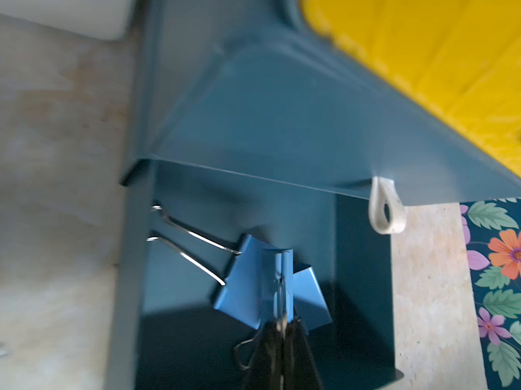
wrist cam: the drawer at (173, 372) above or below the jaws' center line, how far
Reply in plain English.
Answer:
A correction of 7.7 centimetres down.
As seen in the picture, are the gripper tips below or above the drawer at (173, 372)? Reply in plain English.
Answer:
In the picture, the gripper tips are above the drawer at (173, 372).
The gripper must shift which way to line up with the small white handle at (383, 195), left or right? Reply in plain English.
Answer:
Right, as far as I can tell.
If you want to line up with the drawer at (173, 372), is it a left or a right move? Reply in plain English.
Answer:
Left for the drawer at (173, 372).
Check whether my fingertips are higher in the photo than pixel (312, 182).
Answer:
No.
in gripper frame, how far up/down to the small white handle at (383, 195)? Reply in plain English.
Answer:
The gripper should go 3.4 centimetres up.
